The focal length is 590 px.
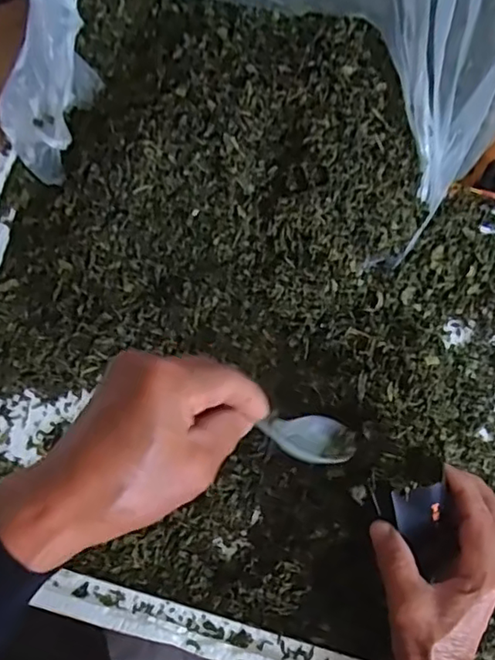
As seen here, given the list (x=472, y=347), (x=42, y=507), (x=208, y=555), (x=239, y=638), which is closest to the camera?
(x=42, y=507)

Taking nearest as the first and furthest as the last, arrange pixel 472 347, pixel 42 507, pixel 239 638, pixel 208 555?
1. pixel 42 507
2. pixel 239 638
3. pixel 208 555
4. pixel 472 347

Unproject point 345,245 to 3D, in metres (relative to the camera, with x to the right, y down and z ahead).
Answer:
(0.082, -0.063, 0.514)

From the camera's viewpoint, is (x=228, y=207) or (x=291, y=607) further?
(x=228, y=207)

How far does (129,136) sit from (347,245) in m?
0.196

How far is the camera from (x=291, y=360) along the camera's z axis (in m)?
0.524

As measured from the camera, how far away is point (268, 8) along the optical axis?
1.922 ft

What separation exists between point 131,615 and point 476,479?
0.277 meters

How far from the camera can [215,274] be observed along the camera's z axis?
0.544m

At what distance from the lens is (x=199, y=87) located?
54.4 cm

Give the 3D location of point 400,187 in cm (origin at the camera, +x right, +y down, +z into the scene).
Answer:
(12.5, -10.8, 51.1)

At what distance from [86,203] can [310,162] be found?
0.197 meters

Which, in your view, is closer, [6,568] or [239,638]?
[6,568]

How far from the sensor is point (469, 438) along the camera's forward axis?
0.481 metres

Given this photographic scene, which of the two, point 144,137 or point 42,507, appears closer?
point 42,507

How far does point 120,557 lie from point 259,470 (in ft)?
0.434

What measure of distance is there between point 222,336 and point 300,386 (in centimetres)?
8.0

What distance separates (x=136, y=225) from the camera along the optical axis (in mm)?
562

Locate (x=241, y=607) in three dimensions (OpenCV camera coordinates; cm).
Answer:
(-0.6, 21.5, 42.9)

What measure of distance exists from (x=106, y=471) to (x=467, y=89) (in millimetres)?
451

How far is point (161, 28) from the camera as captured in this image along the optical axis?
61.5 cm

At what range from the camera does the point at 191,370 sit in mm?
300

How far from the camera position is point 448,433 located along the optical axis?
47.4 centimetres
